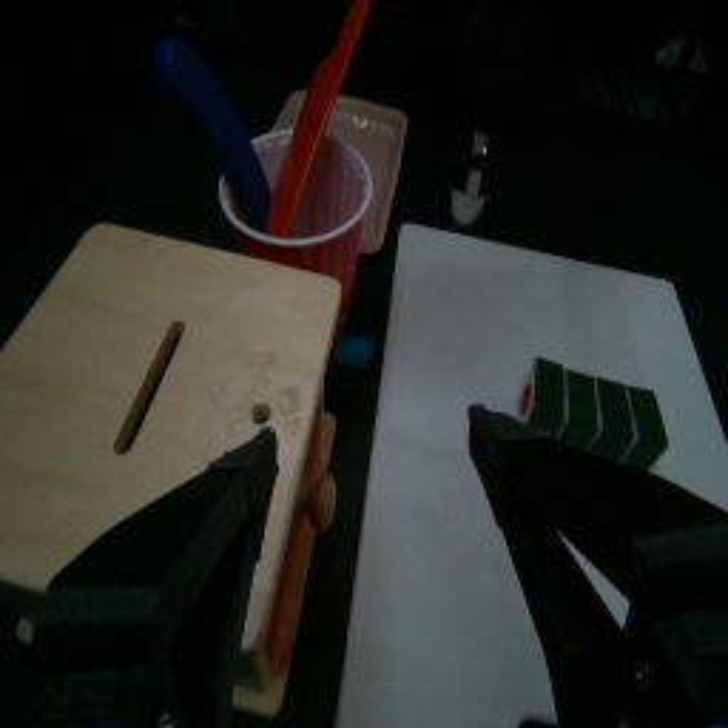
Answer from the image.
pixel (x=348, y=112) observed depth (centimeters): 54.2
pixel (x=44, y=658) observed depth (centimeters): 6.8
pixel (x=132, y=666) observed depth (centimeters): 6.8
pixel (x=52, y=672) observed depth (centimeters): 6.8
